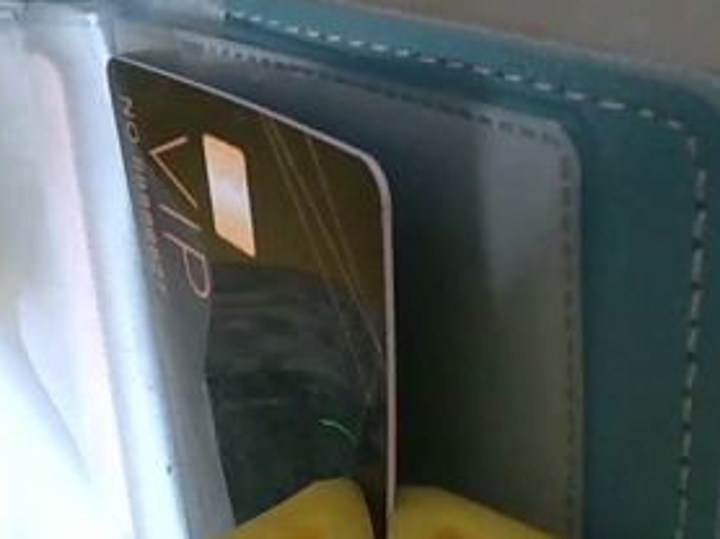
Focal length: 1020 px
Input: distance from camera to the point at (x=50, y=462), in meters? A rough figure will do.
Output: Approximately 0.15 meters
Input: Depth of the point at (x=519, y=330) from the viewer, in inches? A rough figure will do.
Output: Approximately 4 inches
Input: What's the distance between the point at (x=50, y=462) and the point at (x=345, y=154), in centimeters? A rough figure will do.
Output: Approximately 9 centimeters
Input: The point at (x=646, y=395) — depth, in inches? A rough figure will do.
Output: Approximately 4 inches
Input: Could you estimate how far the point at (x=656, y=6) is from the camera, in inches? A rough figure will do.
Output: Approximately 3 inches
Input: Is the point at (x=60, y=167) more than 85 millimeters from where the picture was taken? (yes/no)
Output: Yes
